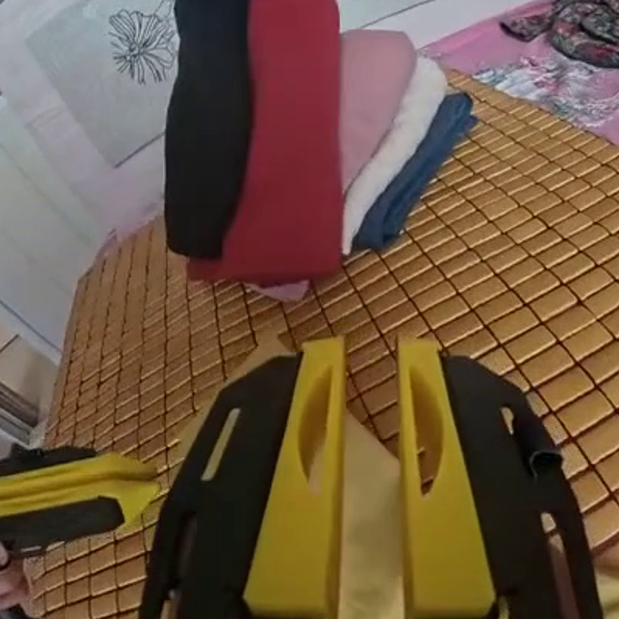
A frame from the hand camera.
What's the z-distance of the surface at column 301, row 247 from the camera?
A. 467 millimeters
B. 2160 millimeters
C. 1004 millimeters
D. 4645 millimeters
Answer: A
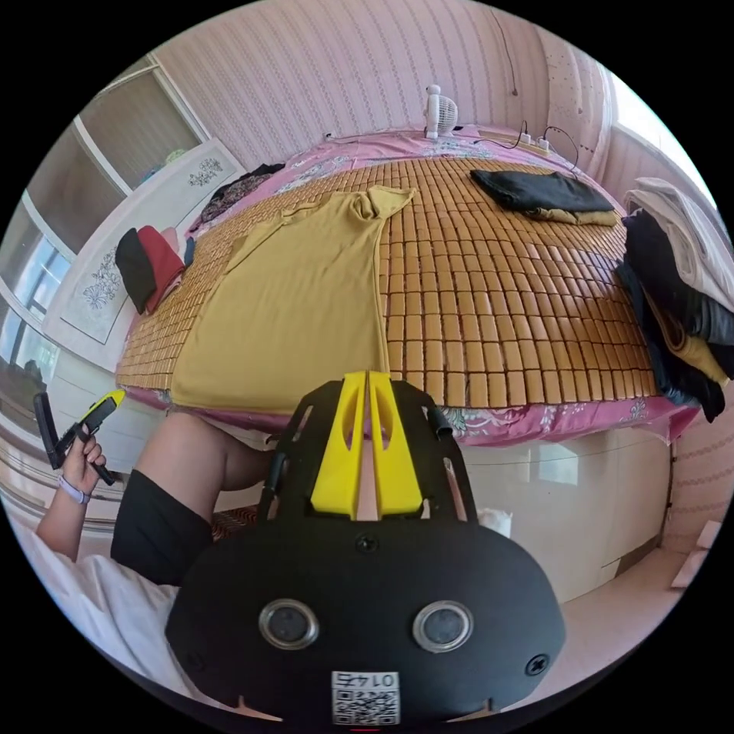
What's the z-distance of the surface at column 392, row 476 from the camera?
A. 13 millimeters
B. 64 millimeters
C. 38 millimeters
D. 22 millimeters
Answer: B
